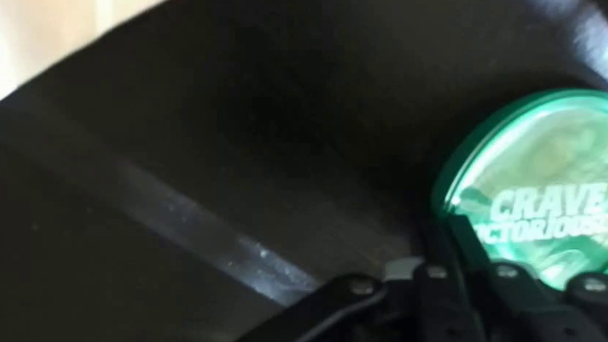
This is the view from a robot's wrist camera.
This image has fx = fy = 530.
estimated depth of point <277, 17> - 144 millimetres
point <430, 4> depth (from camera) - 148 millimetres
distance from camera to point <170, 150> - 156 millimetres
point <133, 142> depth - 154 millimetres
point <468, 36> z distance from camera - 153 millimetres
camera range to point <281, 77> - 151 millimetres
point <110, 95> depth value - 148 millimetres
